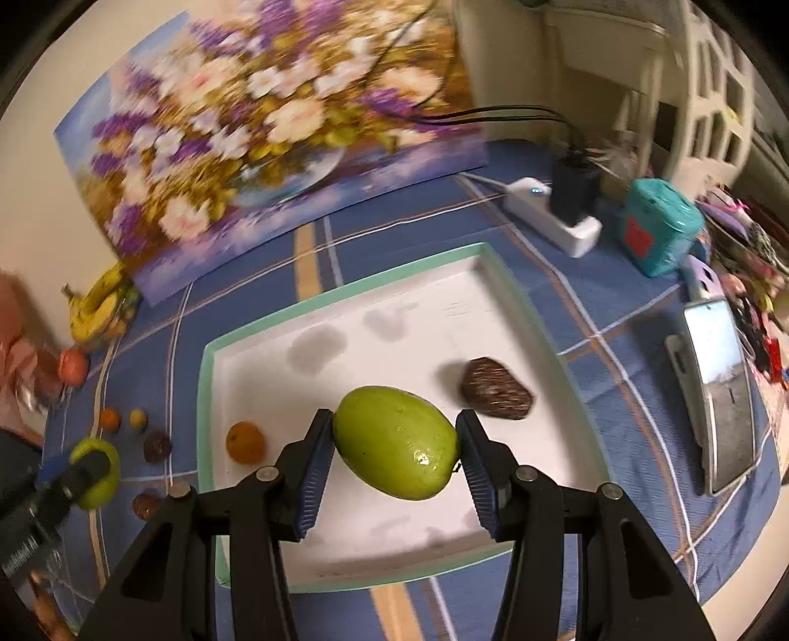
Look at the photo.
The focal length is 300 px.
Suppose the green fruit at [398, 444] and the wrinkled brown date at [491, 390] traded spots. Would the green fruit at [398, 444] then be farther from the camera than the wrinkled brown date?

yes

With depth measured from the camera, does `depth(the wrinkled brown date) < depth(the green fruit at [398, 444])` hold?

no

